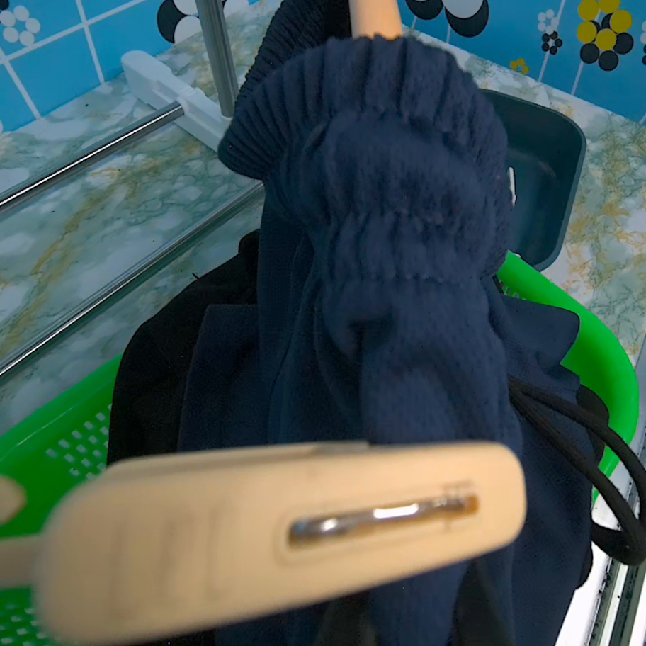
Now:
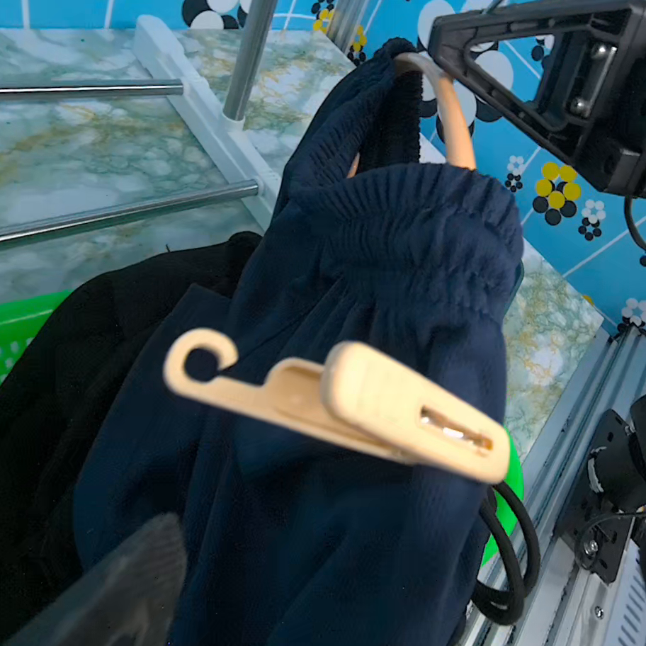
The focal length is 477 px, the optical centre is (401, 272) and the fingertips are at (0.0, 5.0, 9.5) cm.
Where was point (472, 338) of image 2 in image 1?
[404, 333]
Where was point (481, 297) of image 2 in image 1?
[415, 253]
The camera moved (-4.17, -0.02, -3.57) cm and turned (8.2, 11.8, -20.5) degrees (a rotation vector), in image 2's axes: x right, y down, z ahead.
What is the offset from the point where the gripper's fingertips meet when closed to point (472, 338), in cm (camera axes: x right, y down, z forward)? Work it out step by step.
In image 1: (404, 333)
Lens distortion: small
Without the rotation = (404, 333) rotated by (-8.2, -11.8, 20.5) degrees = (269, 384)
Shift in x = 269 - 472 = -203 px
Pixels from centre = 269 - 401 = -132 px
Depth = (focal length * move right - pixels from centre * move ahead) / shift = (477 * (-4.17) - (-132) * (-3.57)) / (-203) = (-1989.09 - 471.24) / (-203) = -2460.33 / (-203) = 12.1 cm
Right of the camera = (x - centre x) * depth / focal length = (472 - 401) * 12.1 / 477 = 1.8 cm
Down from the camera = (y - centre y) * depth / focal length = (338 - 272) * 12.1 / 477 = 1.7 cm
From the fingertips = (right, down, depth) - fingertips = (1.8, 1.7, 12.1) - (0.0, 5.0, 9.5) = (1.8, -3.3, 2.6) cm
Between the fingers? no
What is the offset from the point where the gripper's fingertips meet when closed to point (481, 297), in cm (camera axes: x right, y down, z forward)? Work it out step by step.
In image 1: (415, 253)
Lens distortion: small
Without the rotation = (415, 253) rotated by (-8.2, -11.8, 20.5) degrees = (311, 309)
Shift in x = 311 - 481 = -170 px
Pixels from centre = 311 - 401 = -90 px
Depth = (focal length * move right - pixels from centre * move ahead) / shift = (477 * (-4.17) - (-90) * (-3.57)) / (-170) = (-1989.09 - 321.3) / (-170) = -2310.39 / (-170) = 13.6 cm
Right of the camera = (x - centre x) * depth / focal length = (481 - 401) * 13.6 / 477 = 2.3 cm
Down from the camera = (y - centre y) * depth / focal length = (297 - 272) * 13.6 / 477 = 0.7 cm
From the fingertips = (right, down, depth) - fingertips = (2.3, 0.7, 13.6) - (0.0, 5.0, 9.5) = (2.3, -4.3, 4.1) cm
Between the fingers? no
